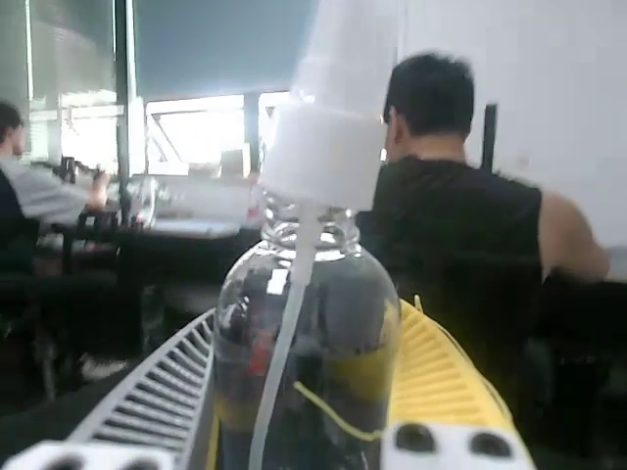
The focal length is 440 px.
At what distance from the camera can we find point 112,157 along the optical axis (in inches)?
121.52

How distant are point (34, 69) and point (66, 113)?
326mm

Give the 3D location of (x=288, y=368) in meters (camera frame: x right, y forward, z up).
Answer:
(-0.003, 0.092, -0.029)

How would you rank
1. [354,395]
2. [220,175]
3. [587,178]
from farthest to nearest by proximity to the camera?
[220,175] > [587,178] > [354,395]

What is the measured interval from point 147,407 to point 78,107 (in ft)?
11.449

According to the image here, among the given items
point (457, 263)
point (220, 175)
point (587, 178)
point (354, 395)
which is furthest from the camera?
point (220, 175)

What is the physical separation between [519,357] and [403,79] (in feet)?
1.850

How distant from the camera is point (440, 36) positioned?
2.239m

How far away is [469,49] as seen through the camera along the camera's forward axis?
218.1cm

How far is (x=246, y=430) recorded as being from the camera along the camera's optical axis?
0.097 metres

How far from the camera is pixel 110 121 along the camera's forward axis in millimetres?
3085

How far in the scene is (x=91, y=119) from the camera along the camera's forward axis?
3.080 metres

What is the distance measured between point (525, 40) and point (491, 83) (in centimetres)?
23.5

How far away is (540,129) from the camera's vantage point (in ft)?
6.668

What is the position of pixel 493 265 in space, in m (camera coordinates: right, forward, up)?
(0.308, 0.720, -0.058)

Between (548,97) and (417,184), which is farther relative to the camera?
(548,97)

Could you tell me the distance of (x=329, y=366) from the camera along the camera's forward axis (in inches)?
3.60

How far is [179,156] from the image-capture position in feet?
9.485

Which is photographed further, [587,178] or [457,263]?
[587,178]

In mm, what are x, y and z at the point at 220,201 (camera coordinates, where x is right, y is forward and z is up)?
(-468, 2557, 163)

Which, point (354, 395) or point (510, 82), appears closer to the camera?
point (354, 395)

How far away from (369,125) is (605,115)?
2.292 meters

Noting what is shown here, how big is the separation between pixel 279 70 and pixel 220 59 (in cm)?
43.1
